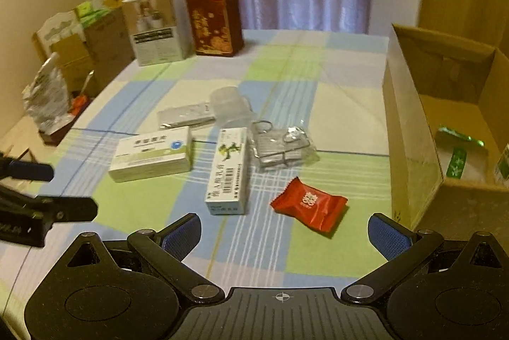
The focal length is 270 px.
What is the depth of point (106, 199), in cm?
30.6
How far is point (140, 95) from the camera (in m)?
0.489
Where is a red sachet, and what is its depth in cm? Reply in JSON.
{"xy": [319, 209], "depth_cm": 27.2}
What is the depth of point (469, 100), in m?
0.412
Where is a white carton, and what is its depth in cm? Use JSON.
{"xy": [228, 174], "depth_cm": 29.8}
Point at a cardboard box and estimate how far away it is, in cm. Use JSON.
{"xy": [156, 12], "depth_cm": 48.8}
